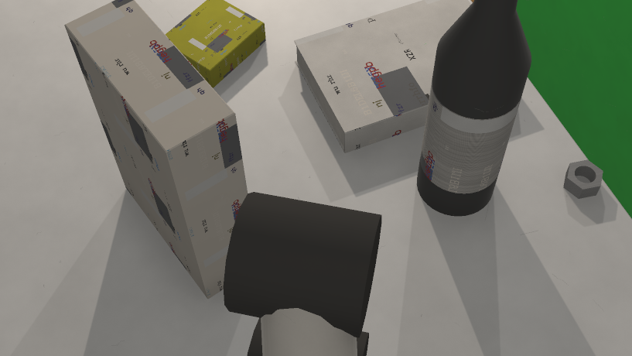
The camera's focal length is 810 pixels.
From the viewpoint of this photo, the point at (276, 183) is eighty-one centimetres away.
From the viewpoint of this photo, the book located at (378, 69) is eighty-five centimetres away.
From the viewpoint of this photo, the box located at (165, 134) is fifty-six centimetres away.
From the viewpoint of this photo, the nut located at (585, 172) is eighty centimetres away.
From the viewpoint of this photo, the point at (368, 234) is forty-two centimetres away.
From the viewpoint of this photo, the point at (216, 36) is eighty-nine centimetres away.
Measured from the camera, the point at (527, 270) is seventy-five centimetres away.
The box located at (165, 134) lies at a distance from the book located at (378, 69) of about thirty-five centimetres.
